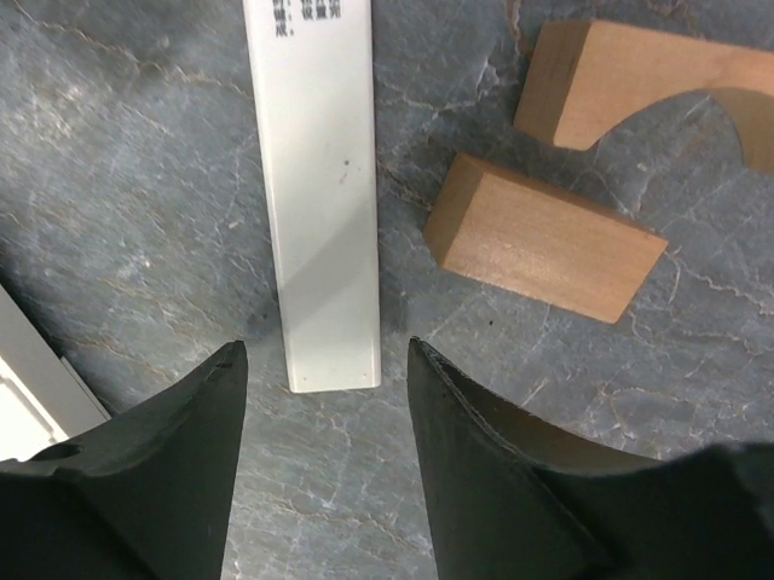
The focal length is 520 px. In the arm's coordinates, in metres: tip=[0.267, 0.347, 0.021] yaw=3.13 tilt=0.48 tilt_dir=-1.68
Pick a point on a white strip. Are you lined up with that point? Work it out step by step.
White strip: at (310, 53)
Spot straight below the gripper: (325, 338)
Gap right in the picture ≈ -0.003 m
Gap up in the picture ≈ 0.077 m
Picture right, in the arm's axes = (cos(yaw), sin(yaw)) = (cos(3.13), sin(3.13)) = (-1.000, 0.012)
Picture up, in the arm's axes = (-sin(yaw), cos(yaw)) = (-0.012, -1.000)
Move = gap right × picture right + gap up × picture up = -0.003 × (-1.000, 0.012) + 0.077 × (-0.012, -1.000) = (0.002, -0.077) m
Target = tip + move = (0.267, 0.347) + (0.002, -0.077) = (0.269, 0.270) m
Distance to move = √(0.002² + (-0.077)²) = 0.077 m
Lined up (within 0.02 m)? 0.077 ≥ 0.02, so no
